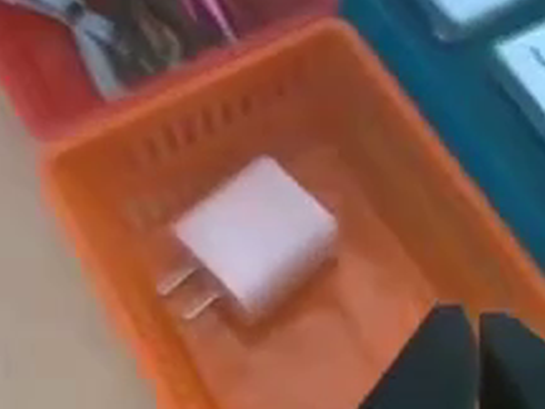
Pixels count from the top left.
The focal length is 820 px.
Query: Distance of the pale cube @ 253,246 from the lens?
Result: Roughly 279mm.
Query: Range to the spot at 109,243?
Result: Roughly 284mm.
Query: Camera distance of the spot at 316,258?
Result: Roughly 285mm.
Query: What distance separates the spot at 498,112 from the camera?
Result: Roughly 330mm.
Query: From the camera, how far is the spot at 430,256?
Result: Roughly 296mm.
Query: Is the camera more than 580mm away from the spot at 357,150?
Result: No.
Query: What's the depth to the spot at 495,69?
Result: Roughly 328mm.
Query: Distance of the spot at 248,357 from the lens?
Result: Roughly 290mm.
